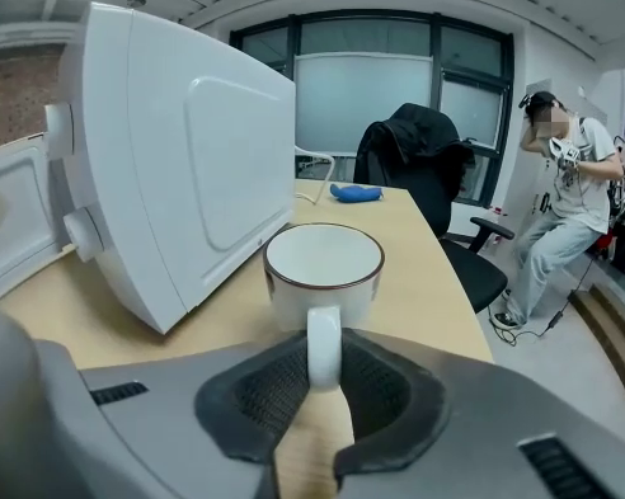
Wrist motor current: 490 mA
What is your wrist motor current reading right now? The wrist motor current is 490 mA.
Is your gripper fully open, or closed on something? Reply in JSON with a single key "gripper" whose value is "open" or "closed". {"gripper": "closed"}
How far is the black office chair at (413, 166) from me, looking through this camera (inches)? Roughly 29.9 in.
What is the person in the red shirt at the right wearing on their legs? Light blue jeans, but the shirt is white.
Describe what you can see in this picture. A gripper holds the handle of a white cup with a brown rim on a light wooden desk, beside a white microwave-like appliance, with a black office chair and a person in the background.
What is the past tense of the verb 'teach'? Taught
